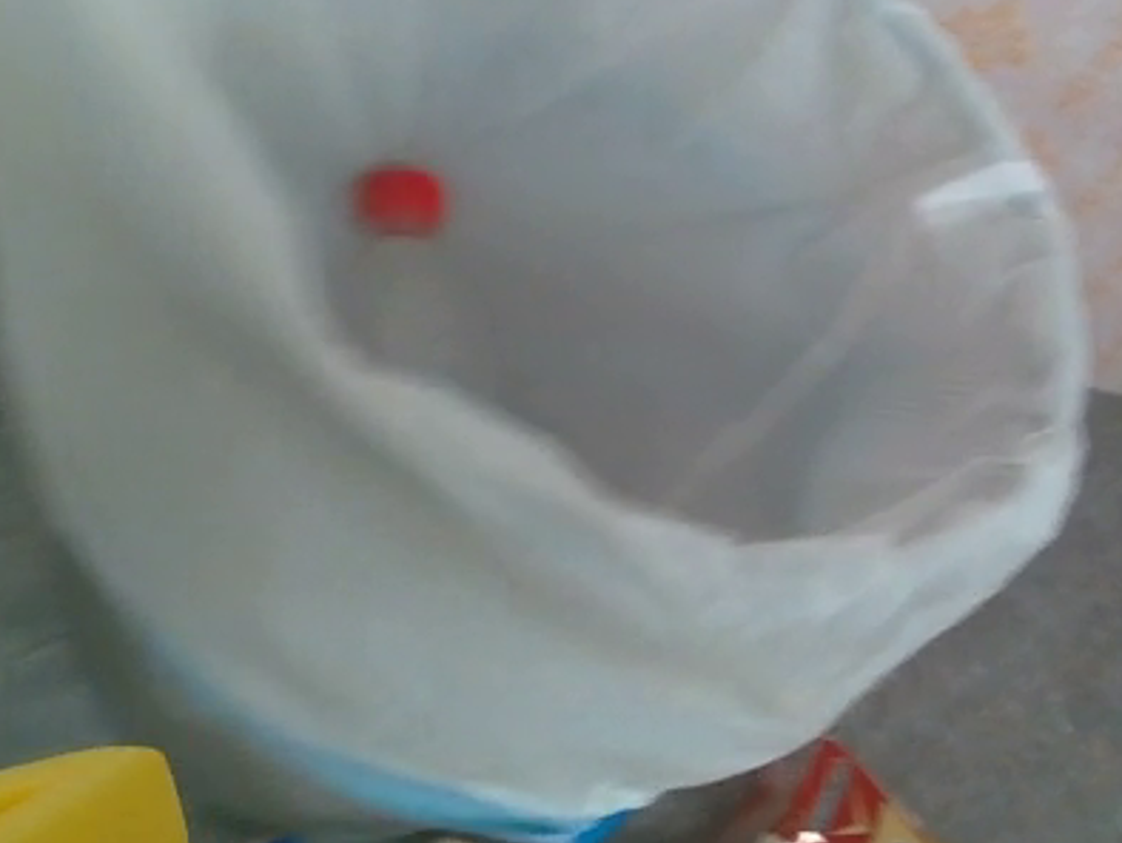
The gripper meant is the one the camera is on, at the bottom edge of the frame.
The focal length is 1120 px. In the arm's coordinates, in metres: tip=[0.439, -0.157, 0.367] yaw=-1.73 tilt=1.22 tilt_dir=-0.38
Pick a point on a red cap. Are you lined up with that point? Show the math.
Red cap: at (397, 195)
Where the gripper would land if it went straight down: below the image
Offset right in the image ≈ -0.018 m
Offset up in the image ≈ 0.284 m
Image right, in the arm's axes = (cos(yaw), sin(yaw)) = (cos(-1.73), sin(-1.73)) = (-0.159, -0.987)
Image up, in the arm's axes = (-sin(yaw), cos(yaw)) = (0.987, -0.159)
Move = offset right × image right + offset up × image up = -0.018 × (-0.159, -0.987) + 0.284 × (0.987, -0.159) = (0.283, -0.027) m
New position = tip + move = (0.439, -0.157) + (0.283, -0.027) = (0.722, -0.184) m
Distance to move = √(0.283² + (-0.027)²) = 0.284 m
Lined up (within 0.02 m)? 0.284 ≥ 0.02, so no
